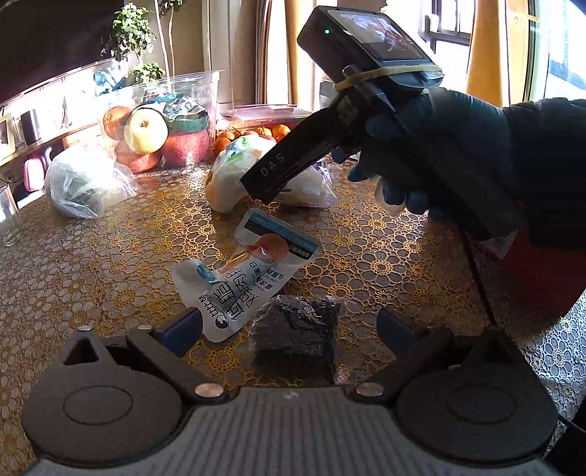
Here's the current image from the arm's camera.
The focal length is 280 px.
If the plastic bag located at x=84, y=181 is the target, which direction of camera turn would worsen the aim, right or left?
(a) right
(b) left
(a)
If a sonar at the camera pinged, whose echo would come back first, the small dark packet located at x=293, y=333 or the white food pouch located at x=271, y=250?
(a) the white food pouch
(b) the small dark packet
(b)
